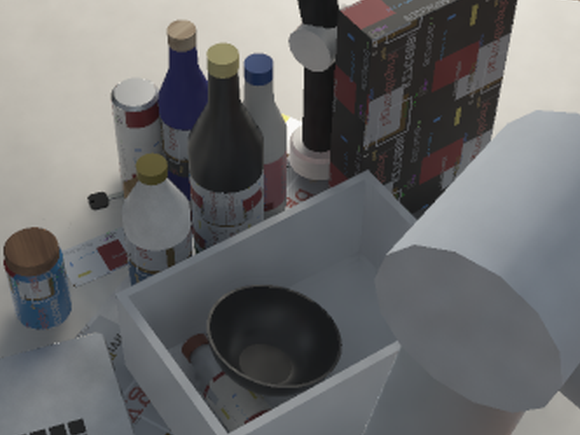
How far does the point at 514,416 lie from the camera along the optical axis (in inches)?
29.86

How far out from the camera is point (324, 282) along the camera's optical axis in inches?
55.19

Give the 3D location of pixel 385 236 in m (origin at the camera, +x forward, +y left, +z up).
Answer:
(1.363, -0.099, -0.020)

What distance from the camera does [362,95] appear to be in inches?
50.30

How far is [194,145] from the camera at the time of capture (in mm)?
1266

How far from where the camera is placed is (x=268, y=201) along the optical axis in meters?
1.407

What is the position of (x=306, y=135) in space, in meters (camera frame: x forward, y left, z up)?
(1.474, -0.019, 0.093)

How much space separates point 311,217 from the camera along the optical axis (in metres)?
1.332

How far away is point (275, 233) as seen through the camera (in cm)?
131.2

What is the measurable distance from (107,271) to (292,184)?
0.242m

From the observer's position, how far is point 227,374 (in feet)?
4.020

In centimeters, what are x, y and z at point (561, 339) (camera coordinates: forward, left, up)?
(62.1, -12.9, -5.8)

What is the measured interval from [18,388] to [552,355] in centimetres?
78.7

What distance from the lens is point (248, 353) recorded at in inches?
50.70
